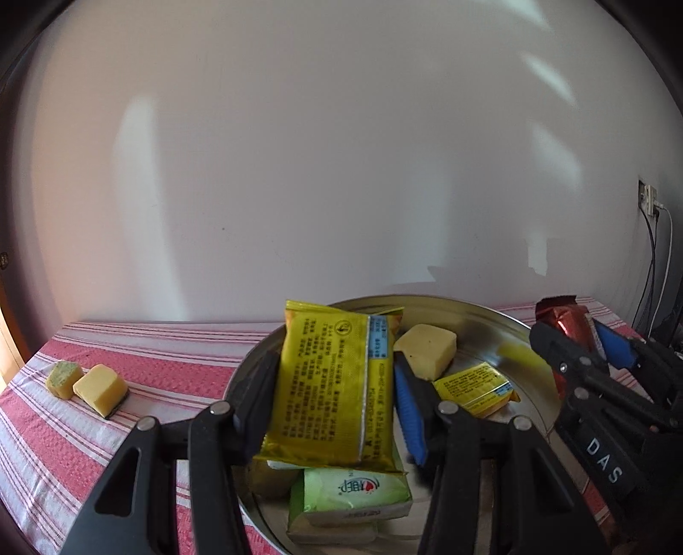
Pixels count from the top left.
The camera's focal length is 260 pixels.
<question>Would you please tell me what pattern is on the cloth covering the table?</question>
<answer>The cloth has pinkish-red and white stripes.</answer>
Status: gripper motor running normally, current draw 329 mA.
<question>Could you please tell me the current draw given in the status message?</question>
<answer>329 mA</answer>
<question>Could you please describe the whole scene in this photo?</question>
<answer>A black gripper holds a yellow printed packet above a round metal tray on a table with a striped pink and white cloth. The tray also holds a pale yellow block, a smaller yellow packet and a green and white package, while two more pale blocks sit on the cloth to the left. Another black gripper on the right holds a reddish wrapped item, and a plain pale wall is behind the table.</answer>
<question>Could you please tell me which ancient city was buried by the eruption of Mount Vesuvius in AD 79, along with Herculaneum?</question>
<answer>Pompeii</answer>
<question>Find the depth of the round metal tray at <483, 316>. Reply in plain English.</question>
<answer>The distance between the lens and the round metal tray at <483, 316> is 22.7 cm.</answer>
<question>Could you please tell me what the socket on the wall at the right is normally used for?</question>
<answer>Supplying electricity to plugged-in devices</answer>
